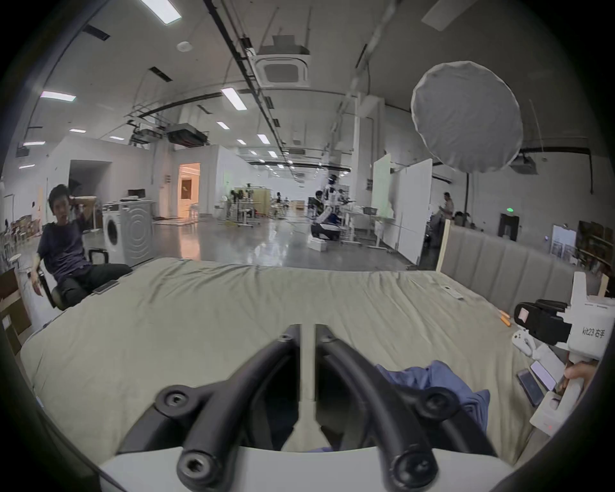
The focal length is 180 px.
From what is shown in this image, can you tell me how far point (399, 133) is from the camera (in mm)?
5790

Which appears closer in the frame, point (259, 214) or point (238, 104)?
point (238, 104)

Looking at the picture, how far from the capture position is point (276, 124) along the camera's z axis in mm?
6647

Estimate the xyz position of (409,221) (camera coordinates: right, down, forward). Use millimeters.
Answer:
(1844, -454, 2954)

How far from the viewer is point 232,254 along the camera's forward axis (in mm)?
2847

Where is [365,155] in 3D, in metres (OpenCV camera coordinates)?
(1.921, -3.068, 5.421)

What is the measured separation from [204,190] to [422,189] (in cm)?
691.9

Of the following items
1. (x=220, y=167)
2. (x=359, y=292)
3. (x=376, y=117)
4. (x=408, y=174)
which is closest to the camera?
(x=359, y=292)

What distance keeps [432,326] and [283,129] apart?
335.12 inches

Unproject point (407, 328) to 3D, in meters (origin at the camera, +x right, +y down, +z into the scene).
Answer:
(0.343, 0.281, 0.529)

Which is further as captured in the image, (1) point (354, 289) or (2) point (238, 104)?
(2) point (238, 104)

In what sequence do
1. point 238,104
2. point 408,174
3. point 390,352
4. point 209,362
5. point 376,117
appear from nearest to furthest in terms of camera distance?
point 209,362 → point 390,352 → point 408,174 → point 238,104 → point 376,117

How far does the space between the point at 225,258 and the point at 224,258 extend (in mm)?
36

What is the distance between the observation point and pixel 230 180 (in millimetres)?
6802

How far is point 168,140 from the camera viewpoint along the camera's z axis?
4.643 m

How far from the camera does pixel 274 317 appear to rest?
563mm

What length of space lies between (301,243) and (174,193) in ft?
19.410

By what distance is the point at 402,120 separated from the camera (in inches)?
216.54

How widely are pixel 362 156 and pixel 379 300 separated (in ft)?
19.462

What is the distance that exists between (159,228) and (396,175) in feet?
21.590

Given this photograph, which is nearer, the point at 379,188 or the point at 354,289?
the point at 354,289

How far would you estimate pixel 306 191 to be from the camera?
7068 millimetres

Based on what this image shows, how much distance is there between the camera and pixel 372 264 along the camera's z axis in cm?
276.6
